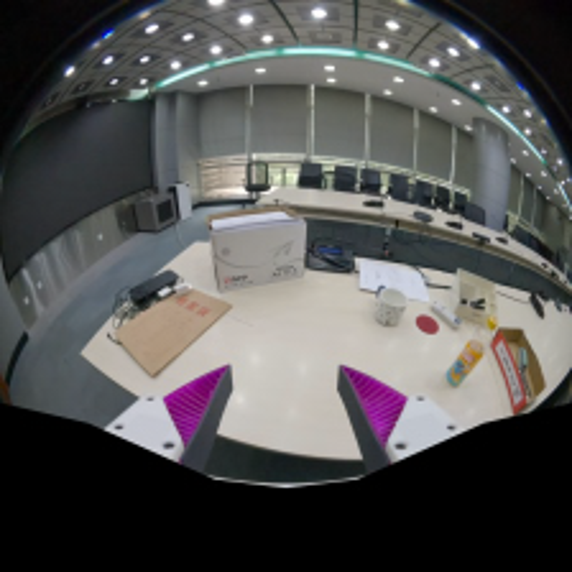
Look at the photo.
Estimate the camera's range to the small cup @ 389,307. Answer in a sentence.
Along the camera's viewing axis, the small cup @ 389,307 is 59.2 cm out.
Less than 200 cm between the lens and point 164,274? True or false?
True
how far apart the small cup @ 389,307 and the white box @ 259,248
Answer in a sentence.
Going straight from the small cup @ 389,307 to the white box @ 259,248 covers 44.4 cm.
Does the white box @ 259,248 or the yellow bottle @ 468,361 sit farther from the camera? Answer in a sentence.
Looking at the white box @ 259,248 and the yellow bottle @ 468,361, the one further back is the white box.
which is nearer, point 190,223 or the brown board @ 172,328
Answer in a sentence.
When point 190,223 and the brown board @ 172,328 are compared by distance to the camera, the closer is the brown board @ 172,328.
